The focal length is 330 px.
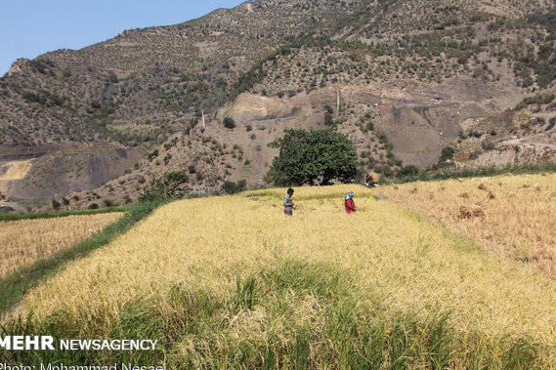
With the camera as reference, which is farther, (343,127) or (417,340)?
(343,127)

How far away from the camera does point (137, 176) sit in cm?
5995

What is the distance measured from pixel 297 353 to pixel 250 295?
1.48 meters

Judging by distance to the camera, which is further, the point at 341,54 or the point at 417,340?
the point at 341,54

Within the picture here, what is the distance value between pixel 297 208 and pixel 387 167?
1702 inches

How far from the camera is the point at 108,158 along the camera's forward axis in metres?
73.8

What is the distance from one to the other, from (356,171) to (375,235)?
33.1 m

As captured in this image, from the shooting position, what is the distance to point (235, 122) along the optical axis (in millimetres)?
71295

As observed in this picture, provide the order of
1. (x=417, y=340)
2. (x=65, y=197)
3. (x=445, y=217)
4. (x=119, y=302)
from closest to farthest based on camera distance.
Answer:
1. (x=417, y=340)
2. (x=119, y=302)
3. (x=445, y=217)
4. (x=65, y=197)

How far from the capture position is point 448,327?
380 cm

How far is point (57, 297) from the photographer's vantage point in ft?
17.3

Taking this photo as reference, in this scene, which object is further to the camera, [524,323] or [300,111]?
[300,111]

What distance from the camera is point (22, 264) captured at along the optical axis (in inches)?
534

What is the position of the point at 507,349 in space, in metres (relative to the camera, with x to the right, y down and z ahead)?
(2.40, 1.73, 3.47)

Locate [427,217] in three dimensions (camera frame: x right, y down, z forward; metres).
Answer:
(6.28, 1.36, 14.00)

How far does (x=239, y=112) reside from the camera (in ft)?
238

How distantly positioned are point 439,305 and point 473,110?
3047 inches

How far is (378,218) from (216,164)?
167ft

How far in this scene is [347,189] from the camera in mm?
25099

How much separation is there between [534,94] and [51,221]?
87986mm

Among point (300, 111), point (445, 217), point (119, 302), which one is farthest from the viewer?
point (300, 111)

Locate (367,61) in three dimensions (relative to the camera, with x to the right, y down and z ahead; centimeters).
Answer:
(2104, -2904, 7823)

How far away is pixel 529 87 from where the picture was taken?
73.5 m
